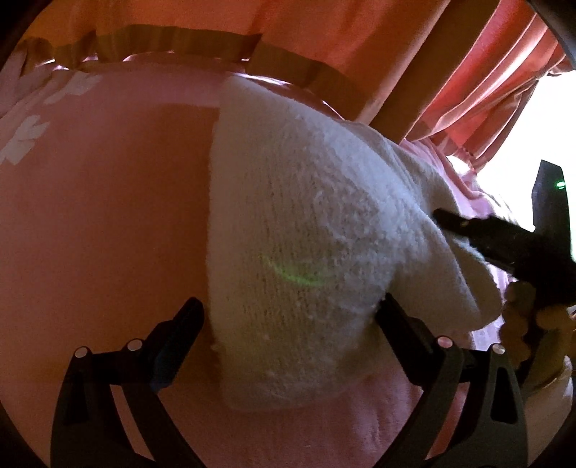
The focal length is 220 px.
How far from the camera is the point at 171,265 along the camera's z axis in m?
0.122

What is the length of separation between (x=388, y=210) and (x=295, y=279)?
5.8 centimetres

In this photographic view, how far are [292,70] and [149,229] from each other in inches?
14.98

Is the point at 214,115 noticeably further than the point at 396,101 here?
No

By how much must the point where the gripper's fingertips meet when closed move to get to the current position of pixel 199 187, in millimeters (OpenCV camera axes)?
(-68, -71, 30)

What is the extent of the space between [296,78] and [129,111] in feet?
1.021

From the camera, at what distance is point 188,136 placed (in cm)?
18.5

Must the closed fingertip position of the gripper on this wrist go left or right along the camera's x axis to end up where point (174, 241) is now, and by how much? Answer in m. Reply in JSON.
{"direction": "left", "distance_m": 0.073}

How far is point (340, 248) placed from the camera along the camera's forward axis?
0.089 meters

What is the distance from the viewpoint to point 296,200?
0.302 feet

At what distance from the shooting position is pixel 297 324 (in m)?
0.085

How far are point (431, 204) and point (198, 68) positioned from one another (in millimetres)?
406

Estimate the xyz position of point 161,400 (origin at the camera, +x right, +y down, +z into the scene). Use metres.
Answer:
(-0.067, 0.089, 0.078)

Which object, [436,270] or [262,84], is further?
[262,84]

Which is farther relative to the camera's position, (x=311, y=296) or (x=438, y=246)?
(x=438, y=246)

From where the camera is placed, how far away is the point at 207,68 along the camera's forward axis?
292 millimetres

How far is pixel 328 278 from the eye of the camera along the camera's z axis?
8.7 centimetres

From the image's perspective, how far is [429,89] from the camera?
0.291m

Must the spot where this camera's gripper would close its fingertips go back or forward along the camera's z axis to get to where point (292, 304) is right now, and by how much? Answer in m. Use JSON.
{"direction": "back", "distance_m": 0.046}

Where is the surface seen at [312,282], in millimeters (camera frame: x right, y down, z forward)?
(10, 19, 86)

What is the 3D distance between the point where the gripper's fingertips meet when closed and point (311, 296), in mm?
47

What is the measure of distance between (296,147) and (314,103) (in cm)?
33.6

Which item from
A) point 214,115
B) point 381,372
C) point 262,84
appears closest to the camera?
point 381,372

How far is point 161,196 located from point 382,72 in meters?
0.381

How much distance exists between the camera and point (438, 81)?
0.881 feet

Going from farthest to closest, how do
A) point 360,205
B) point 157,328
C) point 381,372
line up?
point 381,372 > point 360,205 > point 157,328

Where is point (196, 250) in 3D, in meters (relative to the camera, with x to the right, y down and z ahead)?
(-0.059, 0.011, 0.134)
